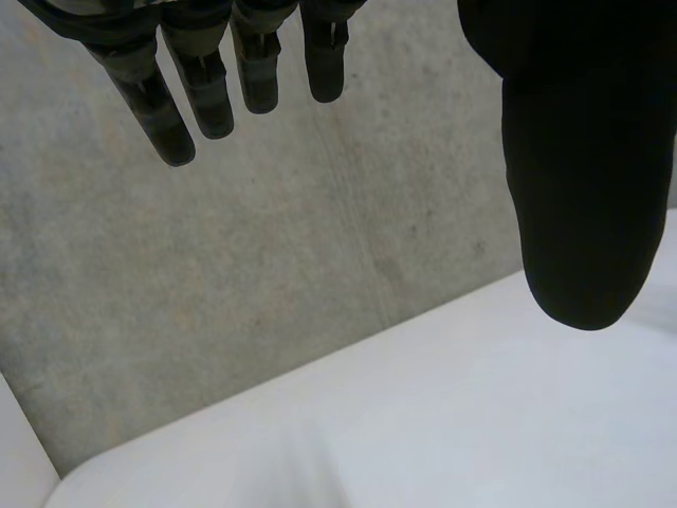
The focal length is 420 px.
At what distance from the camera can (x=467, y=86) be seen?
0.727 metres

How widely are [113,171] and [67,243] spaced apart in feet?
0.409

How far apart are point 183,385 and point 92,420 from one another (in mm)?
142

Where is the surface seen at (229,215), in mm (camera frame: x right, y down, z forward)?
(-173, -66, 652)

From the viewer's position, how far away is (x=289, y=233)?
680 millimetres

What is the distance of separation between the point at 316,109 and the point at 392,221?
0.740 feet

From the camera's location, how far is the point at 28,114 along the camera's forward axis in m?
0.569

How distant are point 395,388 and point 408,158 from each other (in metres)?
0.385

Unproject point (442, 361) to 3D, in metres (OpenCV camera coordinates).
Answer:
(0.143, 0.144, 0.576)

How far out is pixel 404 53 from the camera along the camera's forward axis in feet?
2.271

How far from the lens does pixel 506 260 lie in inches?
31.16

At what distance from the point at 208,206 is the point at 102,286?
19.7 cm

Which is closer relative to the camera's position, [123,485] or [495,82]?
[123,485]

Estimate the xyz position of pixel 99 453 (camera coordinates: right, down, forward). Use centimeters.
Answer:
(-37.2, 30.5, 64.0)

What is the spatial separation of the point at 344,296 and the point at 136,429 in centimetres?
39.3

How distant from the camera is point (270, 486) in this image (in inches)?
18.55

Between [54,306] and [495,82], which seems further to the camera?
[495,82]

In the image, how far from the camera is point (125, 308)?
63.0 cm

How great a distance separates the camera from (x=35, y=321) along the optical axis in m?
0.601

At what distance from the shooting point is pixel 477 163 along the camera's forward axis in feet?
2.465
